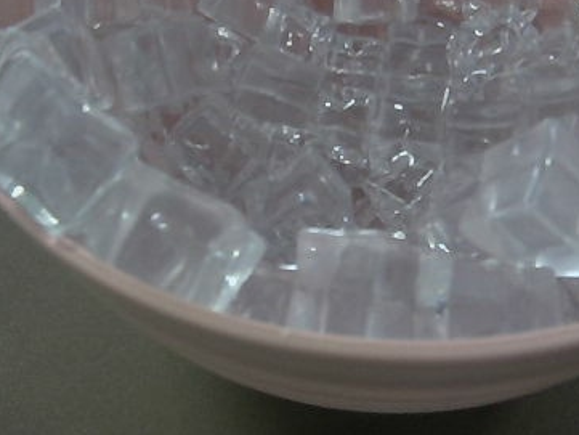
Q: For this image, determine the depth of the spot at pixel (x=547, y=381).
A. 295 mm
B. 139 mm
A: B.
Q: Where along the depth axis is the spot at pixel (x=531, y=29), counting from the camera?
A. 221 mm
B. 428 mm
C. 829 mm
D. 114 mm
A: A.
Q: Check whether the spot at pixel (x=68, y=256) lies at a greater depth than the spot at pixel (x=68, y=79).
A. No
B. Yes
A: A.
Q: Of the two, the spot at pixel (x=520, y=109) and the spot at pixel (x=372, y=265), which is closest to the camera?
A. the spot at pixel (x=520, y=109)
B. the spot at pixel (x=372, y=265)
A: B.
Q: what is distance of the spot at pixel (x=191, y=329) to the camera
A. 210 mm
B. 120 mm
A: B.
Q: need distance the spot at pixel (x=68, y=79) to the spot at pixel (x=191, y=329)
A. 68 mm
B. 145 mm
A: A.
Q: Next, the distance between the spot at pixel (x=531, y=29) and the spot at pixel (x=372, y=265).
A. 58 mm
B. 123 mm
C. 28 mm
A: B.
